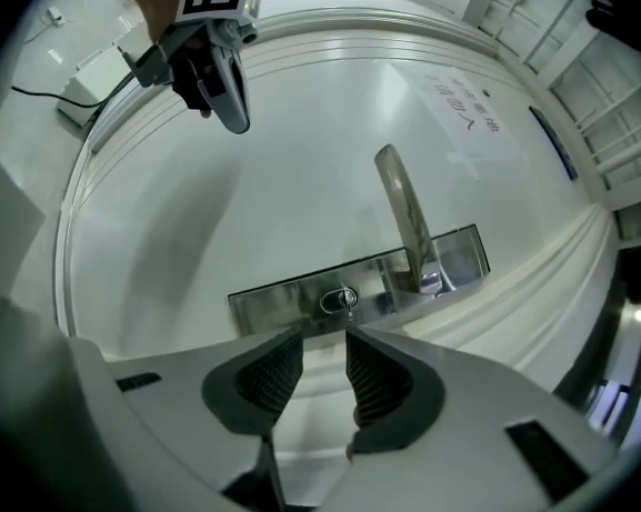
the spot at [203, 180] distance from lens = 21 centimetres
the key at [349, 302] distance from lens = 17 centimetres
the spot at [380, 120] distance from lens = 20 centimetres
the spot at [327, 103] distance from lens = 21 centimetres
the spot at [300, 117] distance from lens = 21 centimetres
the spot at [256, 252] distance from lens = 19 centimetres
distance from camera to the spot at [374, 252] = 18 centimetres
